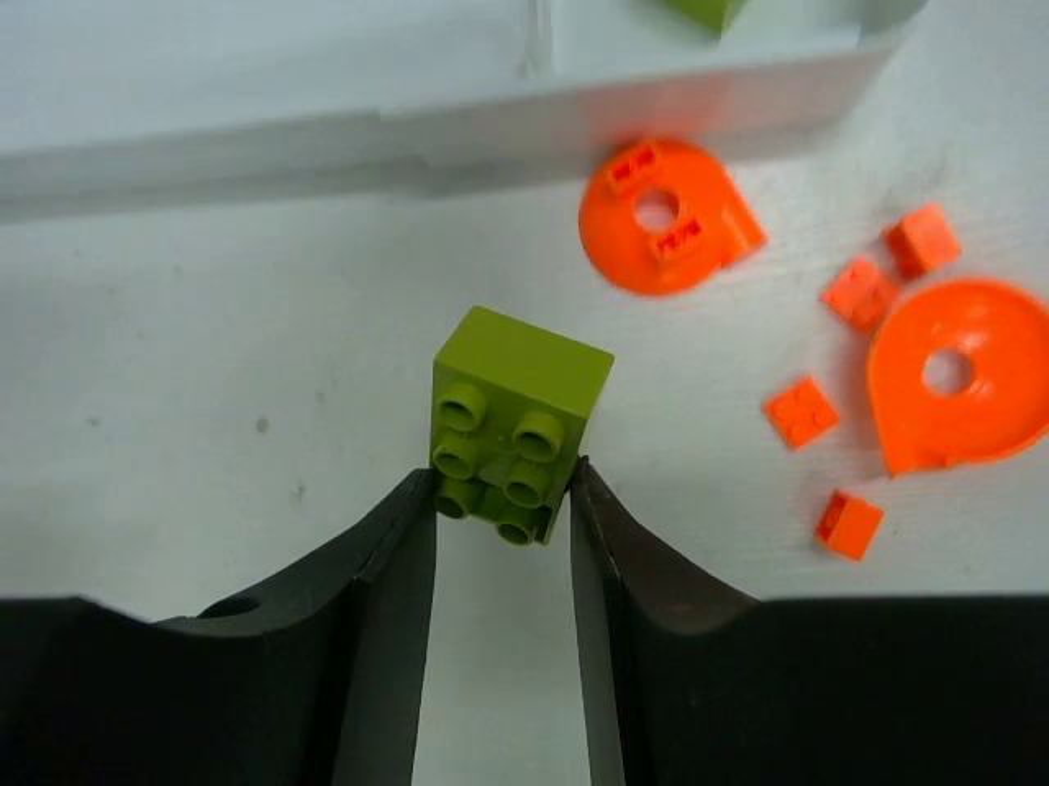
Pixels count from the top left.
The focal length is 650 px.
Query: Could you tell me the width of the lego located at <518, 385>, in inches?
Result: Around 1.1 inches
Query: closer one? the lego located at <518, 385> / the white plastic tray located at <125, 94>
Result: The lego
